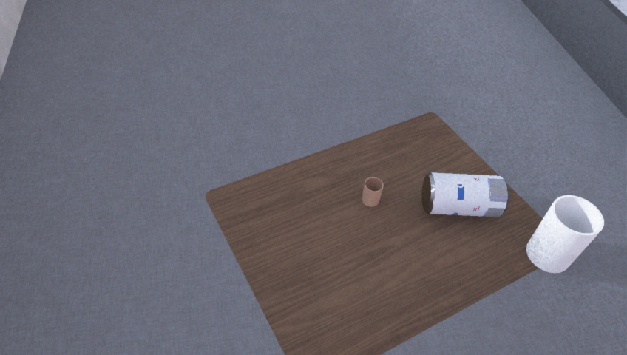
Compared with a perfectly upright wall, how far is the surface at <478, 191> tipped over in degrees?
62
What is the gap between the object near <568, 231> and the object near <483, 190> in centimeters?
5.2
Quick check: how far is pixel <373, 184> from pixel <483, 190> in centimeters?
17.2
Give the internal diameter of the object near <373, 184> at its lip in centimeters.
2.8
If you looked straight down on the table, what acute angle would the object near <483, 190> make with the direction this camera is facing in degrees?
87
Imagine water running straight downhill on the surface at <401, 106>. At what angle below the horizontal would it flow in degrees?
0
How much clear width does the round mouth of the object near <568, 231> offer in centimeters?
6.4
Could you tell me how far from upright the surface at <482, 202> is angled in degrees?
32
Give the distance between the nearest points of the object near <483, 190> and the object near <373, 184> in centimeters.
7.0
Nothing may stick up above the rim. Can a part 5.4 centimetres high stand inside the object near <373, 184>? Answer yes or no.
no
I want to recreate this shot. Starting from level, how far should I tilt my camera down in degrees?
49
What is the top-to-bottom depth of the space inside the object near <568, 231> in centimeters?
9.9
